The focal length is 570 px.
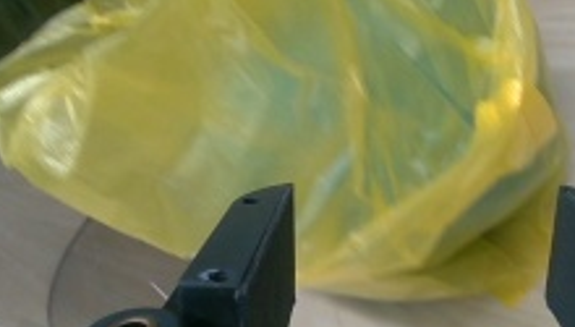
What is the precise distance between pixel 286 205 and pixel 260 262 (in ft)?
0.08

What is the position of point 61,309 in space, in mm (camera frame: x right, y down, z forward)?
(-95, 63, 256)

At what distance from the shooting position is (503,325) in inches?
7.26

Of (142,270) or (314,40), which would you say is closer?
(314,40)

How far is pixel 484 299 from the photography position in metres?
0.20

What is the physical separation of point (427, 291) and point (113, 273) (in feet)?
0.46

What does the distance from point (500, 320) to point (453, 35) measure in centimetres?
9.8

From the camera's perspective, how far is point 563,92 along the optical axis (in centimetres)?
23.6

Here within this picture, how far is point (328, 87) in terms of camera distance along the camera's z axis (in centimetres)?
17.1

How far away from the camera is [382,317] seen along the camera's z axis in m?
0.21

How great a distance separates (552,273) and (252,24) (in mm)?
112

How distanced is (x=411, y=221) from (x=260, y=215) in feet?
0.22

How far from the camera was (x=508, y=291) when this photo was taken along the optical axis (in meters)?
0.19

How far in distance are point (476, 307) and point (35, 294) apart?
0.18 metres

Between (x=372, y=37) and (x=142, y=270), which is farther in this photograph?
(x=142, y=270)

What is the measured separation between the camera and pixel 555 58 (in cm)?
25.2

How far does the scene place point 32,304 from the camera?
252 millimetres

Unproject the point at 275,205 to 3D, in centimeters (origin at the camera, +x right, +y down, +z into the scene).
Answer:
(-0.2, 0.7, 9.8)

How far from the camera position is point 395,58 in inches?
6.59

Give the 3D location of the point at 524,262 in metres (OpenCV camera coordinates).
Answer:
(0.085, 0.036, 0.194)
